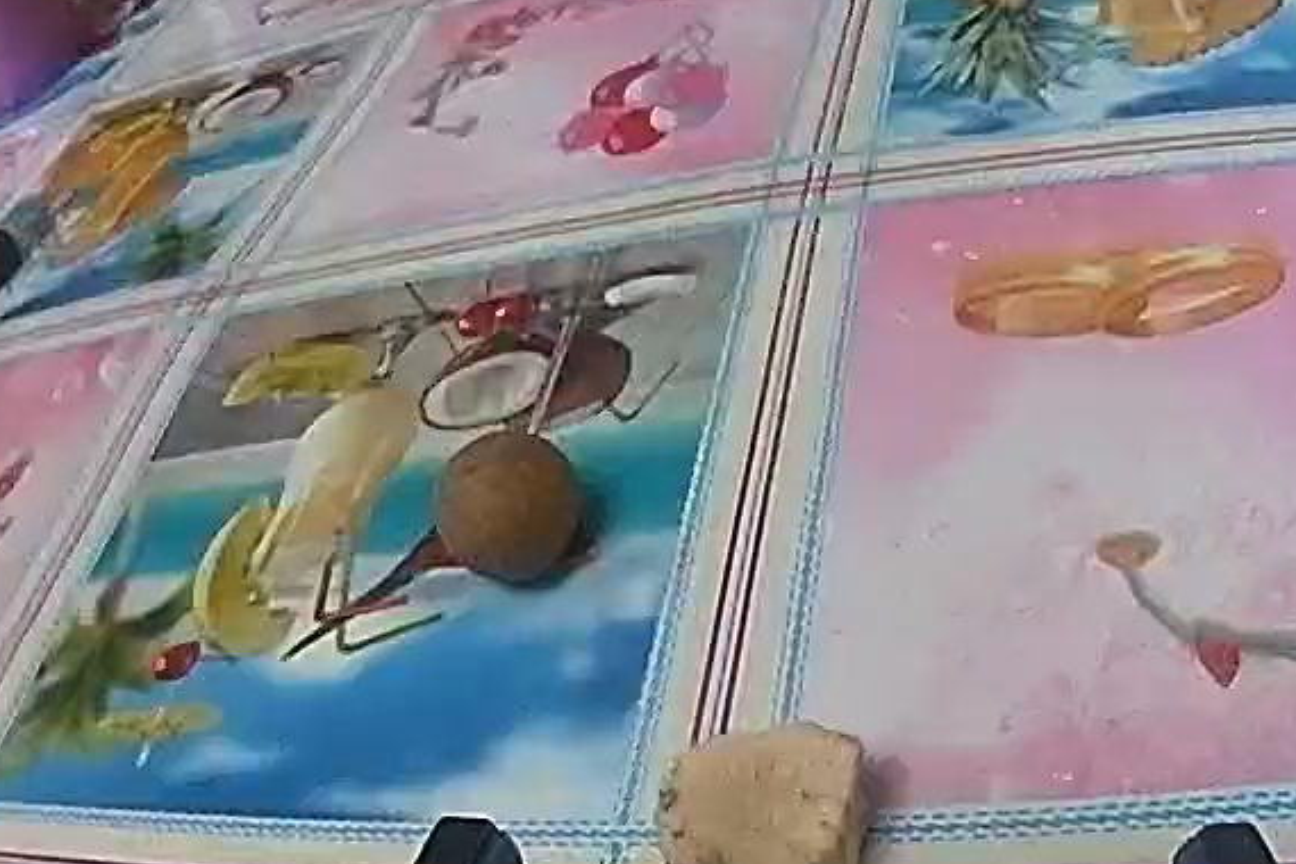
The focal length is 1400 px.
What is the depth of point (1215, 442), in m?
0.196
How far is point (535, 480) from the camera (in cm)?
19.7
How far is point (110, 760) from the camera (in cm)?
20.1
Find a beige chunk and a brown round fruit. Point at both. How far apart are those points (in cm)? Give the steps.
Beige chunk: at (758, 821), depth ≈ 15.3 cm
Brown round fruit: at (505, 494), depth ≈ 19.5 cm
Gap across the image ≈ 5.3 cm
Depth gap = 19.5 − 15.3 = 4.2 cm
Total distance = √(gap across the image² + depth gap²) = √(5.3² + 4.2²) = 6.8 cm
